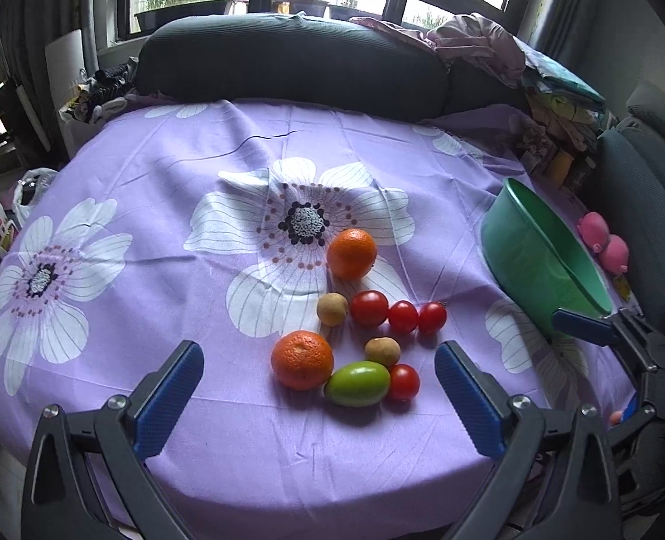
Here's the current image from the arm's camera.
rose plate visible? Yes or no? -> no
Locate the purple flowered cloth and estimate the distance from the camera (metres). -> x=150, y=159, 0.308 m
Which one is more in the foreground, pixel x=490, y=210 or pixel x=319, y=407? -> Pixel x=319, y=407 sits closer.
